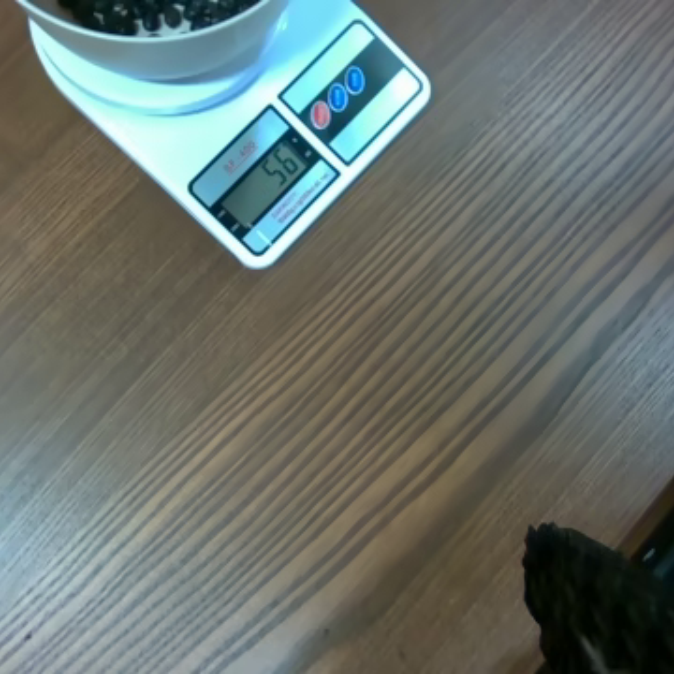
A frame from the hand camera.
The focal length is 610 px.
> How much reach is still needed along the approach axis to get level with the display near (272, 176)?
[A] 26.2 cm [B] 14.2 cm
A
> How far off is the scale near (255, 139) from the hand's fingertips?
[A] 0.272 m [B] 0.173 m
A
